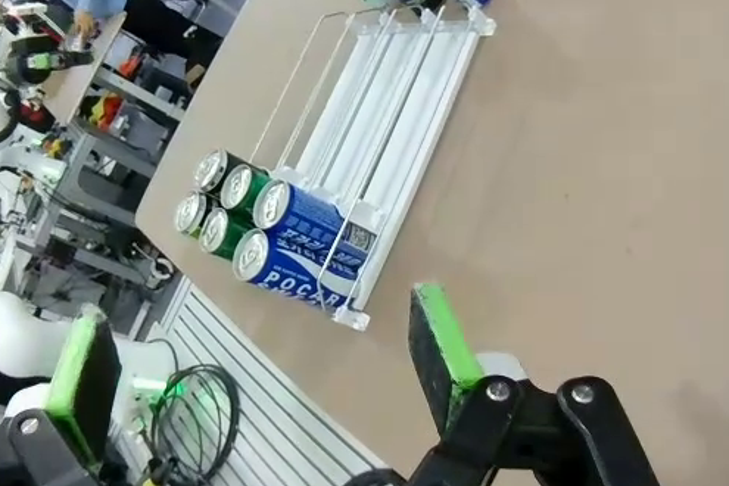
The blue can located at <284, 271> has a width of 44 millimetres.
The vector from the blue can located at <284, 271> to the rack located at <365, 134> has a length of 238 millimetres.
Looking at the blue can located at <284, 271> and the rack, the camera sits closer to the blue can.
